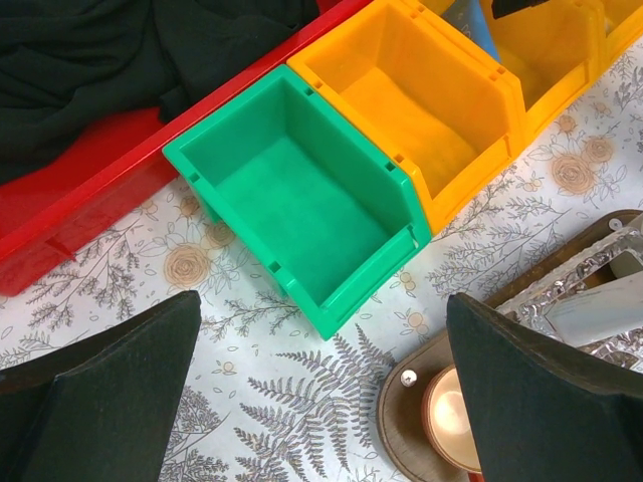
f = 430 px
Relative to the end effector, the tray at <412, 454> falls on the right.
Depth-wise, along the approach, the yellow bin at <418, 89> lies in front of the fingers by 0.301 m.
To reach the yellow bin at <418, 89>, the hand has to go right.
